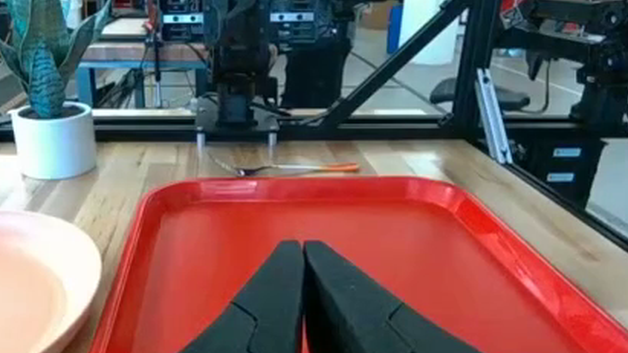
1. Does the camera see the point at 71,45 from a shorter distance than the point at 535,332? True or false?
False.
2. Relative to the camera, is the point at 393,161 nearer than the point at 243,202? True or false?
False.
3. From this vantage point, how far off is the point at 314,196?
22.3 inches.
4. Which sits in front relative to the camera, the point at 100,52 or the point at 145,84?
The point at 100,52.
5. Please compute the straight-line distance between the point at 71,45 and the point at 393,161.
17.4 inches.
